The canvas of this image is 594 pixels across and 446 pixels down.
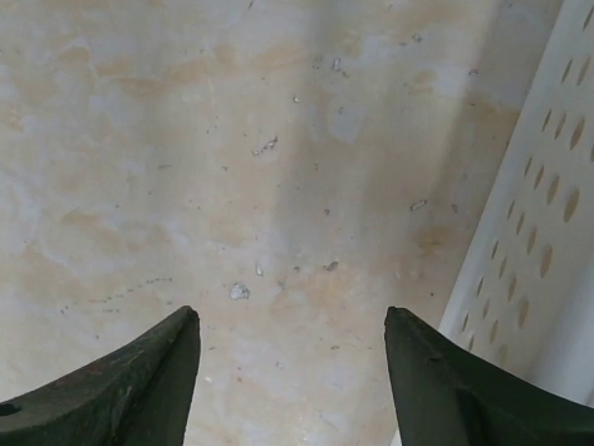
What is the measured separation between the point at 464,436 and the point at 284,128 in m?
0.135

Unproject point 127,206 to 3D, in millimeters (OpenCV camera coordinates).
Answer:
(-74, -7, 216)

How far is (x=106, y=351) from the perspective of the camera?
245 mm

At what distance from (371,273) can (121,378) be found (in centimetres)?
12.5

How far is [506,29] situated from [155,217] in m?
0.153

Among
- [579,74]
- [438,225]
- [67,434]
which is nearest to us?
[67,434]

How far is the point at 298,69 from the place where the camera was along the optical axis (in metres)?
0.181

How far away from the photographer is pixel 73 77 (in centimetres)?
20.4

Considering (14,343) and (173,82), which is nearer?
(173,82)

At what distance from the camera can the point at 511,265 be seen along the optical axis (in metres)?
0.141

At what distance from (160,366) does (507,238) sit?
0.364 feet

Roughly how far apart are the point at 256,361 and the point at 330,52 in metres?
0.135

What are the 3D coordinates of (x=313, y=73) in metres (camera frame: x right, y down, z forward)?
(0.006, -0.054, 0.180)

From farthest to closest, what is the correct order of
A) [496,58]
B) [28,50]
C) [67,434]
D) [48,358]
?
[48,358] → [28,50] → [496,58] → [67,434]

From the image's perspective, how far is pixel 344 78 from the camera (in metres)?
0.177

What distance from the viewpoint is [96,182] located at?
217 mm

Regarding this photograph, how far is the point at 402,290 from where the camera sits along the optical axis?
195 mm

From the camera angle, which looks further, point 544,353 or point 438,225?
point 438,225

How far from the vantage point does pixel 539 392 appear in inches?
3.21

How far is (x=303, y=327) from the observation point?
211 mm

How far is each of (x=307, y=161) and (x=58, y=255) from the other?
0.430 feet

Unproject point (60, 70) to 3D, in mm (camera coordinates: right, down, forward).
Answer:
(-96, -62, 205)
